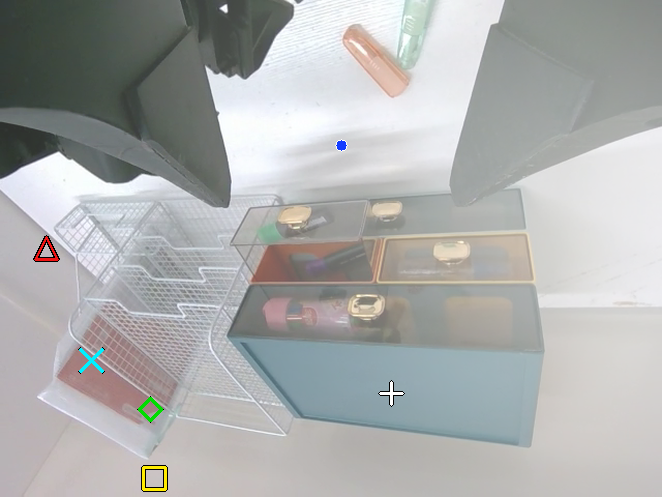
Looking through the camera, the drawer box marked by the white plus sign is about 18.8 inches away.
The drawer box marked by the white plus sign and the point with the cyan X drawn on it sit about 17.0 inches from each other.
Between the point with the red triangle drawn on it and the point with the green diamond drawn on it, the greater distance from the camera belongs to the point with the red triangle drawn on it.
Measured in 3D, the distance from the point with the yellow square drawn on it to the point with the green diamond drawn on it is 5.7 inches.
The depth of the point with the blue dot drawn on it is 20.3 inches.
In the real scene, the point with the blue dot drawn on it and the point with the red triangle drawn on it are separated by 27.6 inches, point to point.
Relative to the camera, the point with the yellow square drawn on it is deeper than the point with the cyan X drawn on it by 4.9 inches.
